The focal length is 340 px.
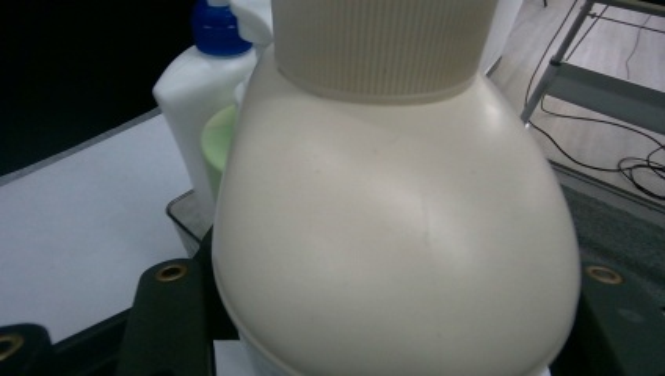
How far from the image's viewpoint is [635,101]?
1.268 meters

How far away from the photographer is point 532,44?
7.602 ft

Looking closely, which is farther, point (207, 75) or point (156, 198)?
point (156, 198)

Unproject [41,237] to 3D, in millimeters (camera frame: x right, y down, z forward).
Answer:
(-302, 52, 351)

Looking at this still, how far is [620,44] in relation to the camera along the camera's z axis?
231.9cm

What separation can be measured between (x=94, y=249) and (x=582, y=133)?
2010mm

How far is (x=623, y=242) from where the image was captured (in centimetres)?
121.6

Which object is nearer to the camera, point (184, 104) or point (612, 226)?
point (184, 104)

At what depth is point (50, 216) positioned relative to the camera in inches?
14.58

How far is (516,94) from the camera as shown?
1.866 m

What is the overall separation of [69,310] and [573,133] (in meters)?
2.000

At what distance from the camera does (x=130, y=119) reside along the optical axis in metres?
0.932

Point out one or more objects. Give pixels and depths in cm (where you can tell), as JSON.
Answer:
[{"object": "green pump bottle", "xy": [218, 141], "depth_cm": 19.2}, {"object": "blue cap", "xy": [220, 32], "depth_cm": 19.9}, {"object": "cream pump bottle", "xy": [392, 227]}]

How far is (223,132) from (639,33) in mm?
3419

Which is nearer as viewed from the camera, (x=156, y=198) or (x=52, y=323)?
(x=52, y=323)

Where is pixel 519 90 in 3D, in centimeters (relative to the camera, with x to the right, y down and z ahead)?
(105.5, -54.8, 190.2)

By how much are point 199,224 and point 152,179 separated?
0.172 m

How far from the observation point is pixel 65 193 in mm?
393
